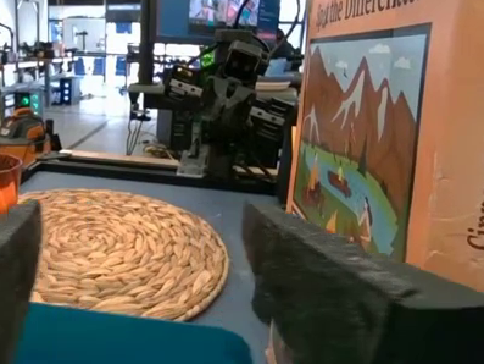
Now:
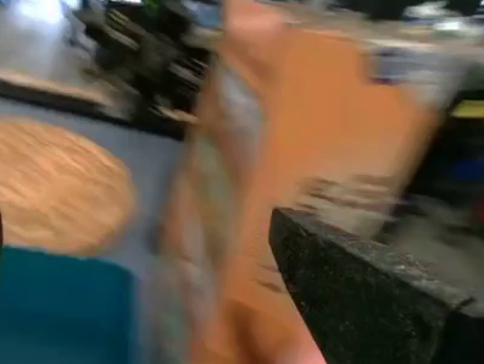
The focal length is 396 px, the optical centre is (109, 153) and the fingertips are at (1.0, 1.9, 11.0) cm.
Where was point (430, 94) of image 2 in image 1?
out of view
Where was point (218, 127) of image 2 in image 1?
[328, 124]
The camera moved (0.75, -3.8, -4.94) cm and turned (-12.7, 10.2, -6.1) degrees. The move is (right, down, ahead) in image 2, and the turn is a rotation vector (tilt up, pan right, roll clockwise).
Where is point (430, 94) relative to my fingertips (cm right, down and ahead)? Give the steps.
Same point in image 1: out of view, so can't triangulate
Depth by eye ≈ 16.8 cm
Right of the camera ≈ 13.9 cm
Down from the camera ≈ -2.6 cm
Offset = (right, down, depth) - fingertips = (13.9, -2.6, 16.8) - (1.0, 1.9, 11.0) = (12.9, -4.5, 5.8) cm
Is that point where the fingertips would close? no
